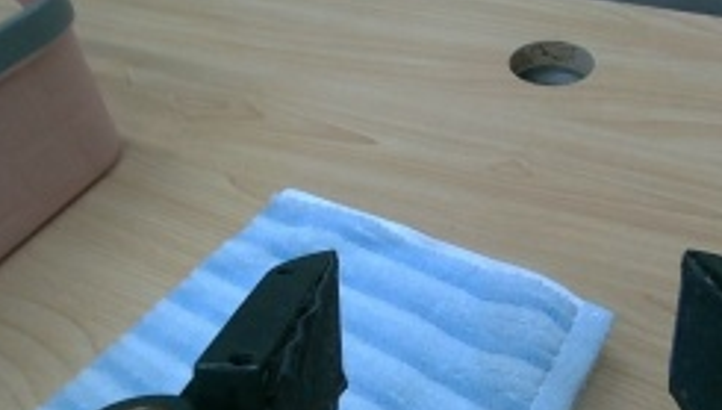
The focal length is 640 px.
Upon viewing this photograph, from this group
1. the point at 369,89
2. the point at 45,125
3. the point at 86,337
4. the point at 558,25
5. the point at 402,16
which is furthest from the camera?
the point at 402,16

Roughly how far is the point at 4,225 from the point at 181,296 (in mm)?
101

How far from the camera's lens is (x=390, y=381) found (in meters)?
0.212

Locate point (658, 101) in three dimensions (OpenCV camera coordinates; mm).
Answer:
(158, -55, 326)

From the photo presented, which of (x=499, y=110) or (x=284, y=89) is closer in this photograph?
(x=499, y=110)

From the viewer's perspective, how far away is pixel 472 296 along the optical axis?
0.751 feet

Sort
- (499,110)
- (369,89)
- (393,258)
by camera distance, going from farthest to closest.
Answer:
(369,89) > (499,110) > (393,258)

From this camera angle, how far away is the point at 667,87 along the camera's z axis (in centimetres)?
33.5

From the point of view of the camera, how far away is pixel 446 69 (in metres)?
0.379

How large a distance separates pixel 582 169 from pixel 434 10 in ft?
0.605

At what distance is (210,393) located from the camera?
2.75 inches

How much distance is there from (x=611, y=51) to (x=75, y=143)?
0.953ft

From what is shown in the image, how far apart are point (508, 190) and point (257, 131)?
0.142 meters

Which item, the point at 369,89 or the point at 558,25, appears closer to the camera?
the point at 369,89

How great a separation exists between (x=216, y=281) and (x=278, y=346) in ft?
0.643

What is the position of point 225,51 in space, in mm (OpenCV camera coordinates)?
(-83, -96, 430)

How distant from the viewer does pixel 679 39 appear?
1.204 feet

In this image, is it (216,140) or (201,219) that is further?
(216,140)

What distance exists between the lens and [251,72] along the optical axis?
0.407m

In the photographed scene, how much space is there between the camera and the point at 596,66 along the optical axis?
0.359 metres

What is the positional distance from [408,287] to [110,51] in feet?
0.999

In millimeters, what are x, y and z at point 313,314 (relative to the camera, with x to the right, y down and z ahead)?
(-6, 14, 85)

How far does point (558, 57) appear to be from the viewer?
371 millimetres
